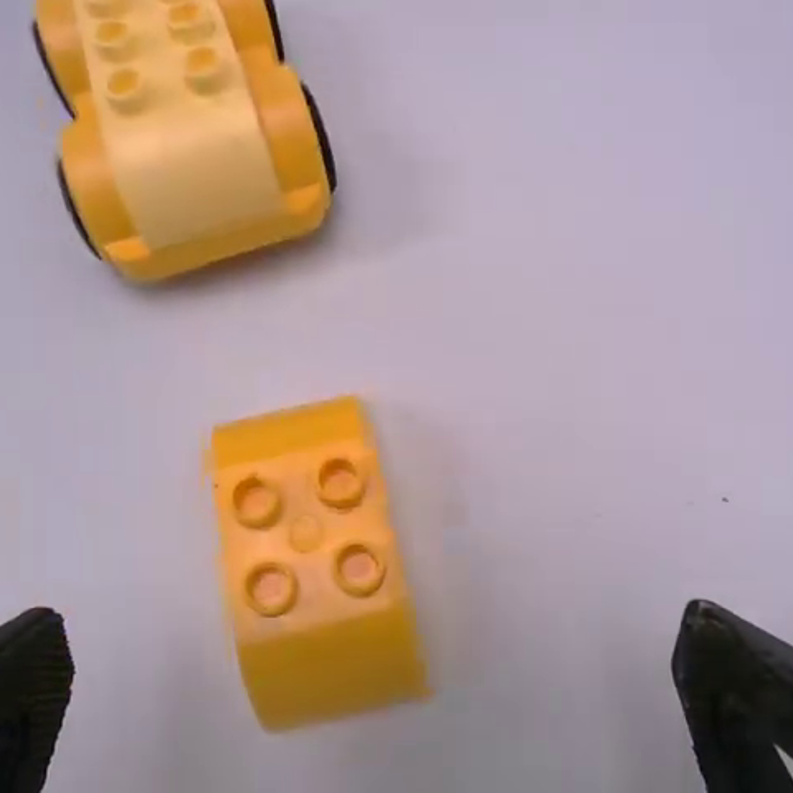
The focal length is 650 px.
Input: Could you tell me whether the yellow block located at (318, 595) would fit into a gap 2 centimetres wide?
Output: No.
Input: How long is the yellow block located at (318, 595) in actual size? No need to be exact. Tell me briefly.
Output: 6 centimetres or so.
